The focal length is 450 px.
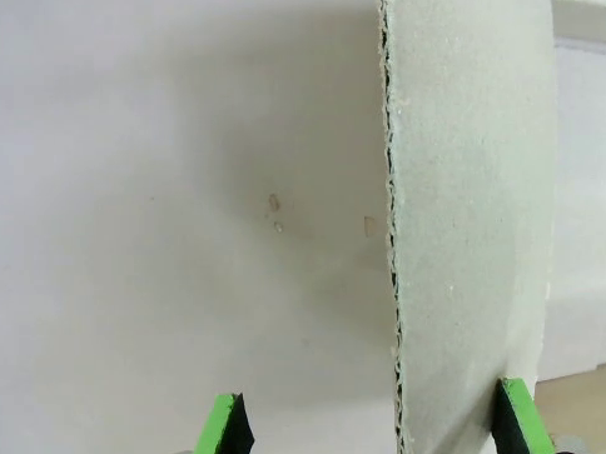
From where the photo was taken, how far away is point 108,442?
11.70 inches

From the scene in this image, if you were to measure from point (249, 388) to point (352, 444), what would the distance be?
3.48 inches

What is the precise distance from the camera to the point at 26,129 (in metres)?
0.246

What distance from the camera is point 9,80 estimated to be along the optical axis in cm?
23.8

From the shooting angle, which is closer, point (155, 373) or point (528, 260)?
point (528, 260)

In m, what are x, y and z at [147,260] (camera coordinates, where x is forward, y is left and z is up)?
(0.267, 0.096, -0.020)

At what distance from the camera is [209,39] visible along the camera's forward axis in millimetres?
241

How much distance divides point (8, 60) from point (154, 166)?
0.128 metres

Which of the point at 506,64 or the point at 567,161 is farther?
the point at 567,161

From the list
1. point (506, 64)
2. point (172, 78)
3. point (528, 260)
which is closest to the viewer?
point (506, 64)

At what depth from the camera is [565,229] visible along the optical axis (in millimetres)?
268

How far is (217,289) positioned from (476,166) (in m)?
0.198

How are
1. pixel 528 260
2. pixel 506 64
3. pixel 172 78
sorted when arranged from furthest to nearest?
pixel 172 78 → pixel 528 260 → pixel 506 64

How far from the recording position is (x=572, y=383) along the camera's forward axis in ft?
0.926

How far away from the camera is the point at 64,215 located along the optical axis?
0.259 m

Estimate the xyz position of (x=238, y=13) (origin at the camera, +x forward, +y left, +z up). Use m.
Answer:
(0.238, 0.038, 0.122)

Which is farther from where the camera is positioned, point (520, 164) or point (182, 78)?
point (182, 78)

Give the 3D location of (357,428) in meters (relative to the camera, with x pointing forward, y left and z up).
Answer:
(0.300, -0.038, -0.143)

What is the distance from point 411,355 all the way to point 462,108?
6.0 centimetres

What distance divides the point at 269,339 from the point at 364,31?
0.641 ft

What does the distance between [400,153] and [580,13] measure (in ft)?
0.537

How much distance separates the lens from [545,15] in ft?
0.442

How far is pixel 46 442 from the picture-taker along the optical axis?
0.297 metres
